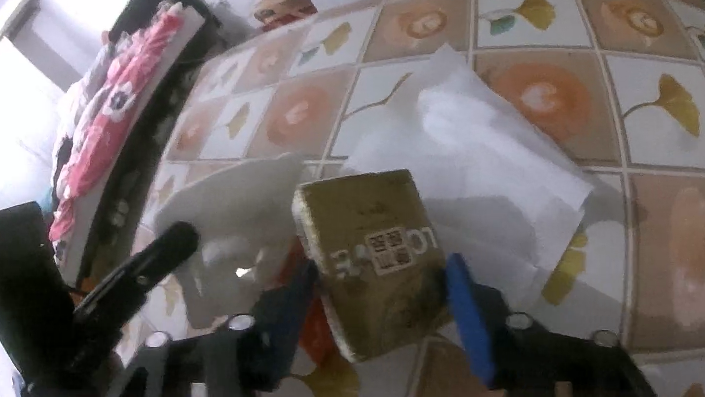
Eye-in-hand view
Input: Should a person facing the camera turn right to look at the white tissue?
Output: No
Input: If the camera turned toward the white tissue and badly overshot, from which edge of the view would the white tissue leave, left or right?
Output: Left
